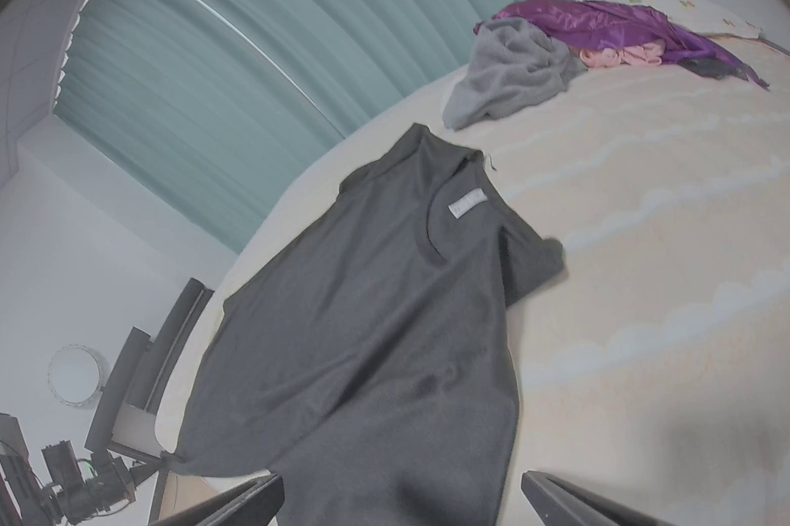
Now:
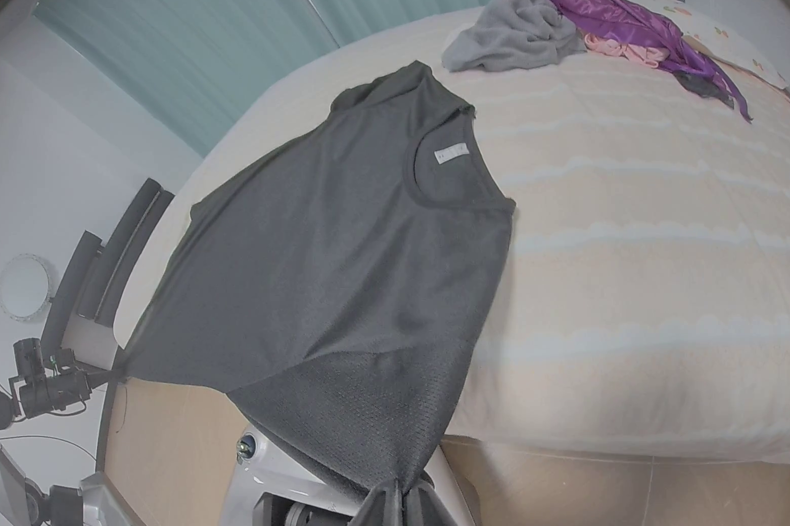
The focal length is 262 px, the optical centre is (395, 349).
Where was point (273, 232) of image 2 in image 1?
[283, 344]
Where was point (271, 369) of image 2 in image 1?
out of view
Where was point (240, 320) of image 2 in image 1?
[252, 456]
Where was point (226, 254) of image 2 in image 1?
[241, 368]
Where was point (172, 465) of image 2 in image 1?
out of view
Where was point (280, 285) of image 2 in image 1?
[290, 418]
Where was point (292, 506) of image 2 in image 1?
out of view
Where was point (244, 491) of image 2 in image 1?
out of view
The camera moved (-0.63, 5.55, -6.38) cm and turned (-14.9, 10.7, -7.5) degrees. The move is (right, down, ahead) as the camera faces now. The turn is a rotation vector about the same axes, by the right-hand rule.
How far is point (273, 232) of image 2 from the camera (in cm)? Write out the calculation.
In image 1: (283, 344)
Lens distortion: too large to triangulate
Depth ≈ 28.5 cm
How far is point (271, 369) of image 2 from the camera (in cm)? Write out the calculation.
In image 1: out of view, so can't triangulate
Depth ≈ 22.2 cm
